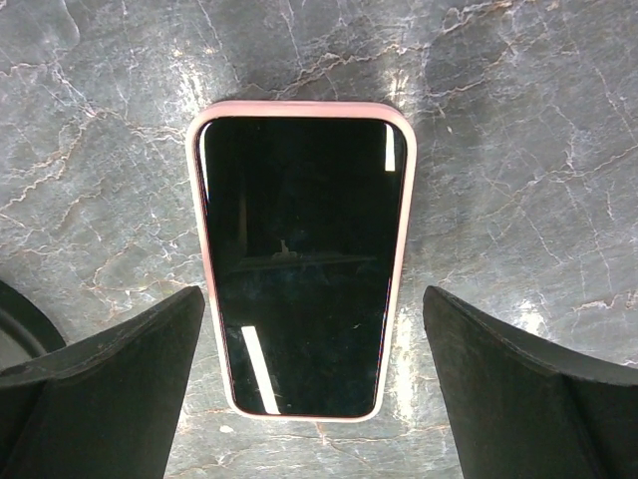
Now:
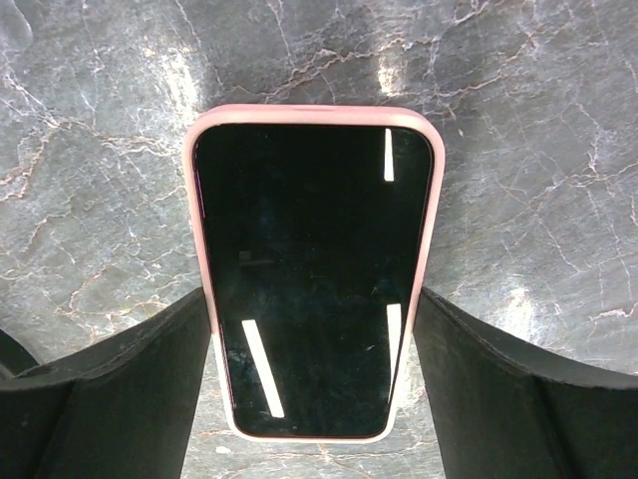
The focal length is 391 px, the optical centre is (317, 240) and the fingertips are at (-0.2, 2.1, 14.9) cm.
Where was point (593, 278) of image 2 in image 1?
[575, 270]
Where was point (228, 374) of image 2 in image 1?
[227, 352]
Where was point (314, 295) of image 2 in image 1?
[304, 274]
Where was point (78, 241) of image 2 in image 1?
[105, 221]
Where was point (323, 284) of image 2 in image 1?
[311, 264]
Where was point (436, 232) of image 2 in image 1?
[427, 220]
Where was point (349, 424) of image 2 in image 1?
[340, 403]
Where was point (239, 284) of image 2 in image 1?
[236, 266]
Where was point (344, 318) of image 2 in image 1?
[331, 297]
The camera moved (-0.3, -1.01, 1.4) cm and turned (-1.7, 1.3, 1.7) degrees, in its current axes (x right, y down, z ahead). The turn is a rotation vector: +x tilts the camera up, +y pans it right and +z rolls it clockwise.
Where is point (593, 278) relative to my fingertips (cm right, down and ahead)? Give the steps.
In image 1: (575, 270)
Lens distortion: small
Without the rotation = (575, 270) rotated by (1.7, -1.3, -1.7) degrees = (563, 251)
Parallax in x = 563 - 593 = -30 px
Pixels from centre = 563 - 317 = 246 px
Depth = (focal length * move right - pixels from centre * move ahead) / parallax = (391 * (-0.3) - 246 * 1.4) / (-30) = (-117.3 - 344.4) / (-30) = -461.7 / (-30) = 15.4 cm
Right of the camera = (x - centre x) * depth / focal length = (593 - 317) * 15.4 / 391 = 10.9 cm
Down from the camera = (y - centre y) * depth / focal length = (278 - 240) * 15.4 / 391 = 1.5 cm
From the fingertips = (right, down, depth) - fingertips = (10.9, 1.5, 15.4) - (-0.2, 2.1, 14.9) = (11.1, -0.6, 0.5) cm
Between the fingers? no
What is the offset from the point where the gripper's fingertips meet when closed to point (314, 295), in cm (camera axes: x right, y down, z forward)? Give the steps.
In image 1: (304, 274)
Lens distortion: small
Without the rotation = (304, 274) rotated by (1.7, -1.3, -1.7) degrees = (296, 263)
Parallax in y = 263 - 295 = -32 px
Pixels from centre = 263 - 240 = 23 px
Depth = (focal length * move down - pixels from centre * move ahead) / parallax = (391 * (-1.01) - 23 * 1.4) / (-32) = (-394.91 - 32.2) / (-32) = -427.11 / (-32) = 13.3 cm
Right of the camera = (x - centre x) * depth / focal length = (314 - 317) * 13.3 / 391 = -0.1 cm
Down from the camera = (y - centre y) * depth / focal length = (295 - 240) * 13.3 / 391 = 1.9 cm
From the fingertips = (right, down, depth) - fingertips = (-0.1, 1.9, 13.3) - (-0.2, 2.1, 14.9) = (0.1, -0.2, -1.6) cm
Between the fingers? maybe
